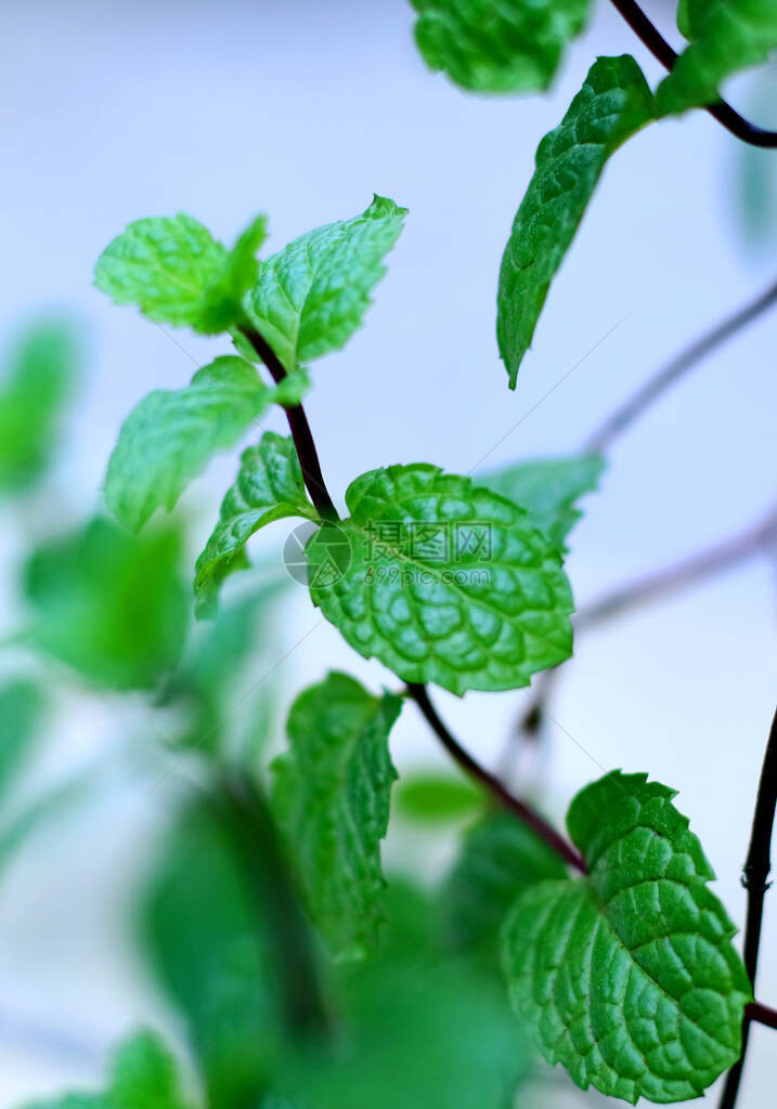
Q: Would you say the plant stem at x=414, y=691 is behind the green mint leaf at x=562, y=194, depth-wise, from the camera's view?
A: yes
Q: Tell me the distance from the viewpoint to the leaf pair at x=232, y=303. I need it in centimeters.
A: about 23.0 centimeters
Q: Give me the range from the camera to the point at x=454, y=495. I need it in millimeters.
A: about 239 millimeters
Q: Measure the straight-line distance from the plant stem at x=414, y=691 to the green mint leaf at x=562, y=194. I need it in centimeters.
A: about 8.3 centimeters
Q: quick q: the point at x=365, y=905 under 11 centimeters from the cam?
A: no
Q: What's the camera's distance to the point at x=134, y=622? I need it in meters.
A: about 0.373 meters
